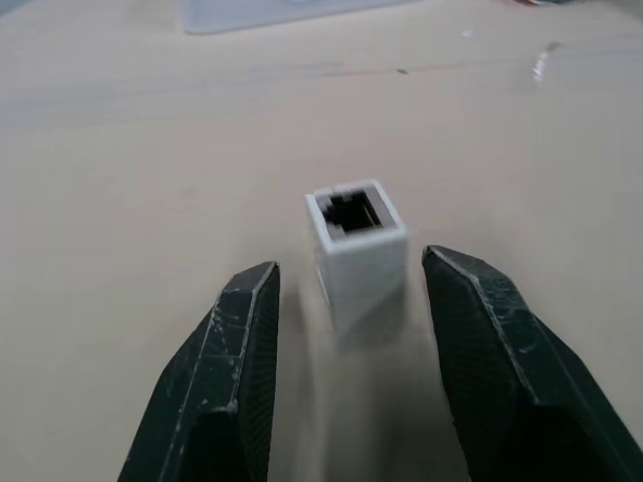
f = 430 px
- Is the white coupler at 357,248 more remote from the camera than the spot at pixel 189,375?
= Yes.
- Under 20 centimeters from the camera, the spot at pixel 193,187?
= Yes.
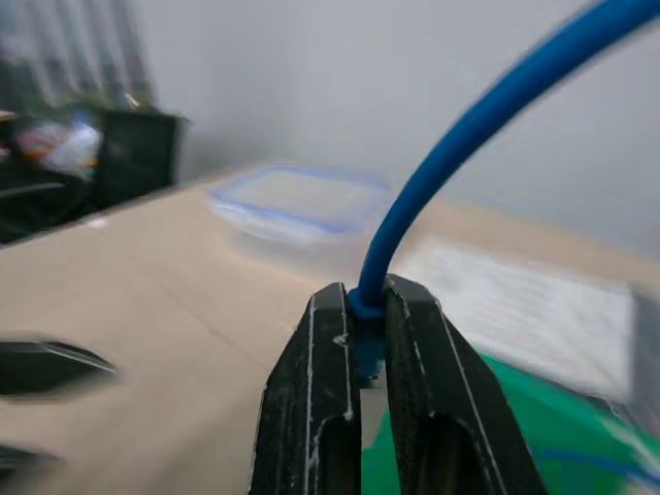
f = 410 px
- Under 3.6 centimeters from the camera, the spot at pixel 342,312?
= No.
